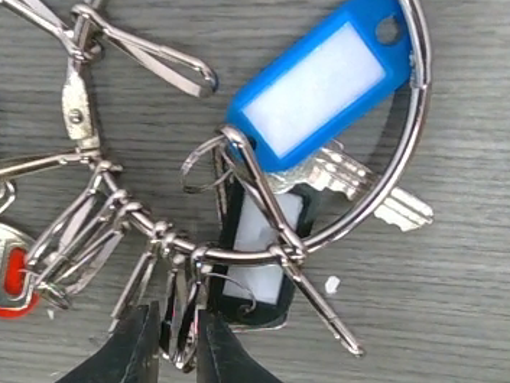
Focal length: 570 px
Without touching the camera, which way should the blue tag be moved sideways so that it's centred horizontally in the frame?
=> Left
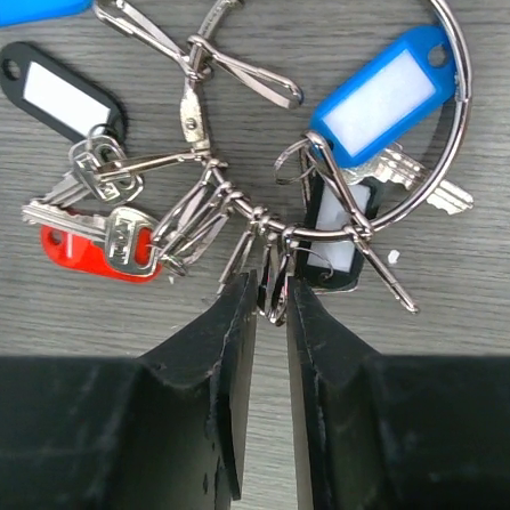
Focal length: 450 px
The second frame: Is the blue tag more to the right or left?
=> Right
